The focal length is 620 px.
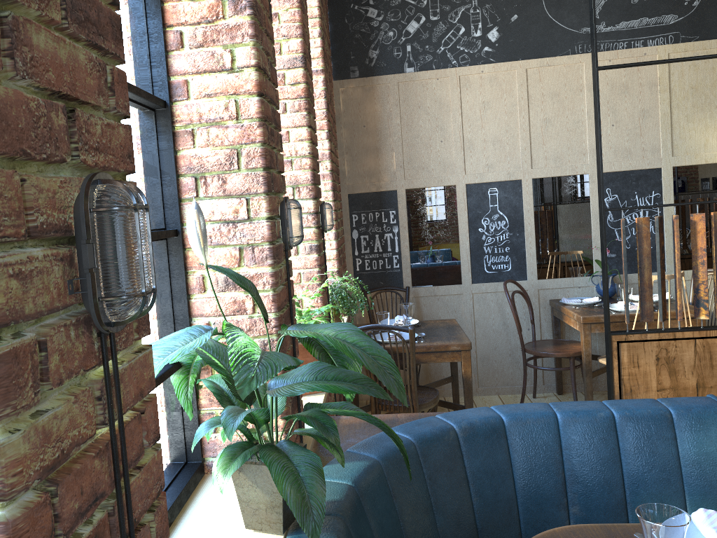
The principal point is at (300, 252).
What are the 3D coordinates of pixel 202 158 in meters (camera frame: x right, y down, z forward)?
(-0.26, -0.25, 1.65)

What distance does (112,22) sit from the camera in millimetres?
700

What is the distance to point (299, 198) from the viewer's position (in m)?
2.86

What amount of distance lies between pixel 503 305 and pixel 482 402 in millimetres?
754

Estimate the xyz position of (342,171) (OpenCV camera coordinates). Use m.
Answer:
(0.33, -0.64, 4.81)

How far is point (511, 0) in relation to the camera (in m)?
4.59

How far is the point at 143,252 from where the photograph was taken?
1.94ft

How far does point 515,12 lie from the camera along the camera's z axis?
15.1 ft

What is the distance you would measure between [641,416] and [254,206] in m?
1.38

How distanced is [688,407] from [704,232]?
129cm

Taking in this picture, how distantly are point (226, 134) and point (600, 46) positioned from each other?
3.94 m

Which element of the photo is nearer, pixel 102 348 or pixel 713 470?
pixel 102 348

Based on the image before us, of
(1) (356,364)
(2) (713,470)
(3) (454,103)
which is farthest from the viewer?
(3) (454,103)

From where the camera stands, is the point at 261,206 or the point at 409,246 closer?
the point at 261,206

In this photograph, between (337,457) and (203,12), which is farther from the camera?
(203,12)

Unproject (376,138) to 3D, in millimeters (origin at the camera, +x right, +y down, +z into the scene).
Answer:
(588, -886, 4766)

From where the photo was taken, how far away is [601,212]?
294 centimetres

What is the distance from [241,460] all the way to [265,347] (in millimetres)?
450

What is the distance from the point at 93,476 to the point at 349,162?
172 inches

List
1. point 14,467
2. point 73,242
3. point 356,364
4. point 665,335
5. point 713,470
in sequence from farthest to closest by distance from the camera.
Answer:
point 665,335 > point 713,470 > point 356,364 > point 73,242 > point 14,467

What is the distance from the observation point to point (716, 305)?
290 cm

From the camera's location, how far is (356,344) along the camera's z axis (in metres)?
1.25

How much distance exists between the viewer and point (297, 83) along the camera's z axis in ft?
9.24
